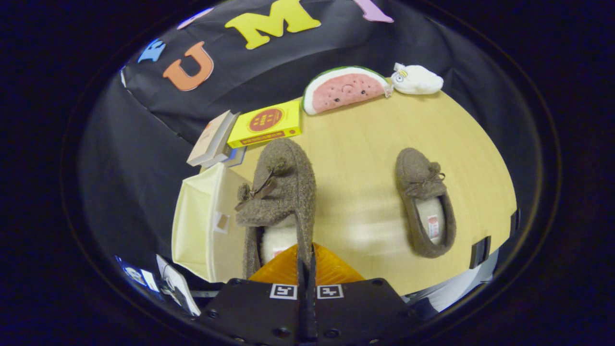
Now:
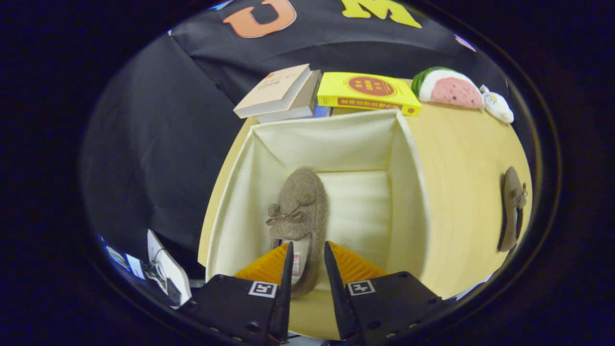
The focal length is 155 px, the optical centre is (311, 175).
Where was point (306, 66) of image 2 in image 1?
[228, 113]
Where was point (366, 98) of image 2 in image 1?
[256, 135]
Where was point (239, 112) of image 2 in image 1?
[190, 162]
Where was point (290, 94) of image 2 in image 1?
[212, 146]
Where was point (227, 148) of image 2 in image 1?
hidden
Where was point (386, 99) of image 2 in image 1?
[270, 130]
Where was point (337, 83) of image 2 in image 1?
[242, 127]
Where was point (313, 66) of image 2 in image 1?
[236, 108]
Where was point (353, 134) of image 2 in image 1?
[215, 178]
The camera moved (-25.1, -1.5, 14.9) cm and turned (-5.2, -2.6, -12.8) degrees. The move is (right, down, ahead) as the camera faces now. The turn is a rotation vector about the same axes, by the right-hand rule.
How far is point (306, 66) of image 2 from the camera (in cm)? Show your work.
Same point in image 1: (228, 113)
Lens distortion: too large to triangulate
Depth by eye ≈ 39.3 cm
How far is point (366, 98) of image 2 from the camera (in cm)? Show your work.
Same point in image 1: (256, 135)
Lens distortion: too large to triangulate
Depth by eye ≈ 31.1 cm
